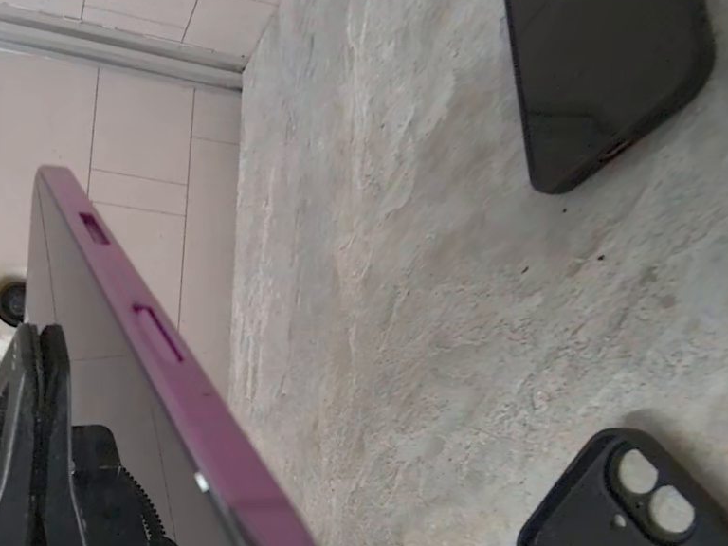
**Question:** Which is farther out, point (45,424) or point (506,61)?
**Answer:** point (506,61)

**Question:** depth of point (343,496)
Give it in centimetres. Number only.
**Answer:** 44.2

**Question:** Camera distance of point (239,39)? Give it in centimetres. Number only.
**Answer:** 81.5

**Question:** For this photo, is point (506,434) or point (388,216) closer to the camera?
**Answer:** point (506,434)

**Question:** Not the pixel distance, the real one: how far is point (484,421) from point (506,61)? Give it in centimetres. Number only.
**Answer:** 17.3

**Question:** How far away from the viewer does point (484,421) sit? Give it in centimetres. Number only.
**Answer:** 35.1

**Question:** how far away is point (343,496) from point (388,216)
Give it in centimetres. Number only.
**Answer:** 17.5

